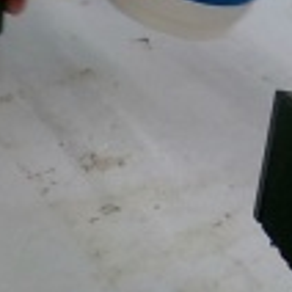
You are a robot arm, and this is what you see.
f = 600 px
Input: Find the depth of the surface at [260, 268]. Reply in plain English.
Output: That's 256 mm.
Input: Give the depth of the surface at [92, 197] relative to the camera. Reply in plain English.
Output: Depth: 275 mm.
Input: Can you measure the surface at [92, 197] to the surface at [161, 202]? Reply in plain English.
Output: About 31 mm.
Input: Which one is closer to the lens, the surface at [194, 73] or the surface at [161, 202], in this image? Reply in plain English.
Output: The surface at [161, 202] is the nearer one.
Input: distance camera the surface at [139, 125]
Reply in plain English.
Output: Maybe 318 mm.
Input: At what distance from the camera does the surface at [53, 37] appear? Reply in plain English.
Output: Estimated at 377 mm.
Input: At what distance from the camera does the surface at [260, 276] appear? Reply in plain English.
Output: That's 253 mm.
Input: Report the point-to-point distance between the surface at [139, 125] and the surface at [194, 73]. Reply in plain English.
Output: It comes to 60 mm.
